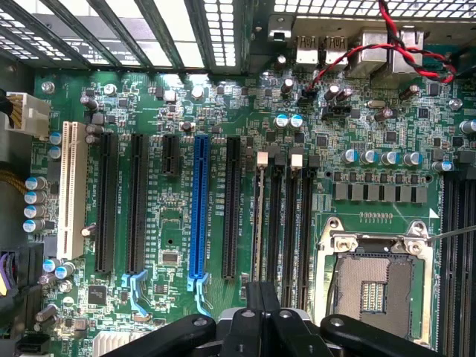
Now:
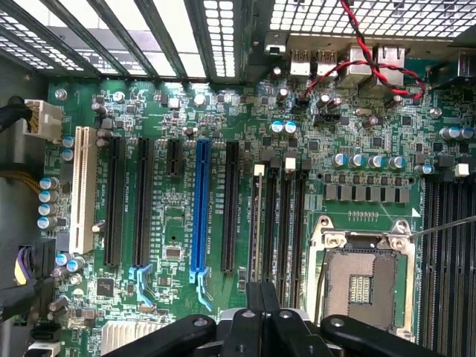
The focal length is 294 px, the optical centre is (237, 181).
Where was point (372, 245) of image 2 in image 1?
[386, 248]
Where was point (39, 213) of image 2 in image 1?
[24, 216]
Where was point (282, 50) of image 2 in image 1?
[288, 35]
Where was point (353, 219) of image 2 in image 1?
[365, 220]
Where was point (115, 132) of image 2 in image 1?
[107, 127]
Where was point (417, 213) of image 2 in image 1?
[435, 213]
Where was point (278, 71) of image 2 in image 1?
[283, 60]
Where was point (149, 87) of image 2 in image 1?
[143, 79]
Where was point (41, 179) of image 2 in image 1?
[27, 179]
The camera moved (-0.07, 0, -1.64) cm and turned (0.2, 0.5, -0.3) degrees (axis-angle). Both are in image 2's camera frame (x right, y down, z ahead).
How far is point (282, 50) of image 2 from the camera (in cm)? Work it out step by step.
In image 1: (288, 35)
Lens distortion: small
With the camera's turn undone = (288, 35) rotated by (-0.2, -0.5, 0.3) degrees = (286, 37)
Parallax in y = 37 - 50 = -13 px
Pixels from centre = 37 - 181 = -144 px
Depth = (focal length × move down - pixels from centre × move ahead) / parallax = (294 × 0 - (-144) × (-1.64)) / (-13) = (0 - 236.16) / (-13) = -236.16 / (-13) = 18.2 cm
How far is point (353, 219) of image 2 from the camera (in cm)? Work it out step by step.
In image 1: (365, 220)
Lens distortion: small
With the camera's turn undone = (365, 220) rotated by (-0.2, -0.5, 0.3) degrees = (362, 222)
Parallax in x = 362 - 353 = 9 px, too small to triangulate
Depth ≈ 21.0 cm
